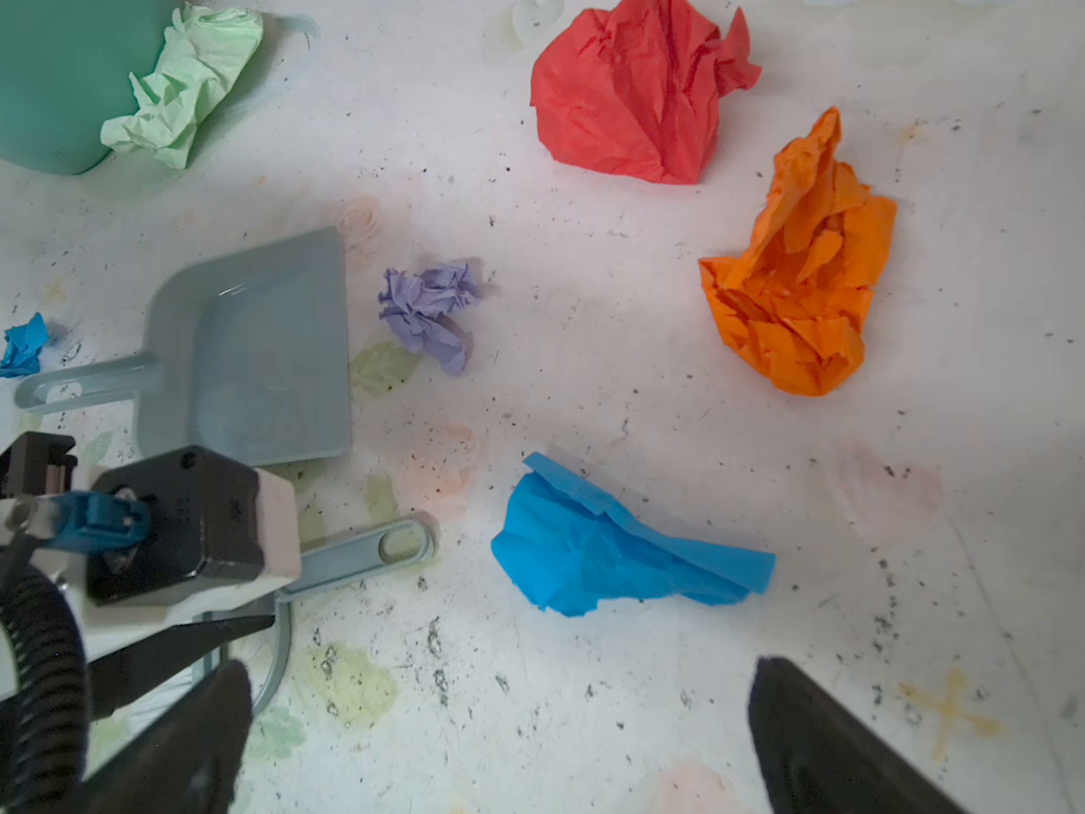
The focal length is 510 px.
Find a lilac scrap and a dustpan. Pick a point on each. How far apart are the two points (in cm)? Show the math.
Lilac scrap: pixel (422, 297), depth ≈ 24.5 cm
Dustpan: pixel (234, 379), depth ≈ 29.4 cm
Difference across the image ≈ 12.0 cm
Depth difference = 29.4 − 24.5 = 4.9 cm
Total distance = √(difference across the image² + depth difference²) = √(12.0² + 4.9²) = 13.0 cm
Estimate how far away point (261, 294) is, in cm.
30.7
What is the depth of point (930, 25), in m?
0.23
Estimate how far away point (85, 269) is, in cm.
36.7
